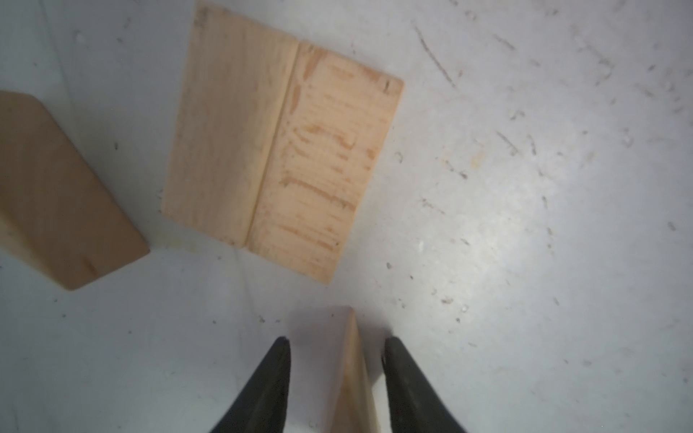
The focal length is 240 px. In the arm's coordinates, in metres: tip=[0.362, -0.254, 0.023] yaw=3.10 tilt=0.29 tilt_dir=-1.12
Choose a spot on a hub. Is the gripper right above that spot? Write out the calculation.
Hub: pixel (280, 150)
Going straight down, the gripper lands at: (343, 342)
Offset right in the image ≈ -0.015 m
Offset up in the image ≈ 0.071 m
Image right, in the arm's axes = (cos(yaw), sin(yaw)) = (cos(3.10), sin(3.10)) = (-0.999, 0.042)
Image up, in the arm's axes = (-sin(yaw), cos(yaw)) = (-0.042, -0.999)
Move = offset right × image right + offset up × image up = -0.015 × (-0.999, 0.042) + 0.071 × (-0.042, -0.999) = (0.012, -0.072) m
New position = tip + move = (0.362, -0.254) + (0.012, -0.072) = (0.374, -0.326) m
Distance to move = √(0.012² + (-0.072)²) = 0.073 m
Lined up (within 0.02 m)? 0.073 ≥ 0.02, so no
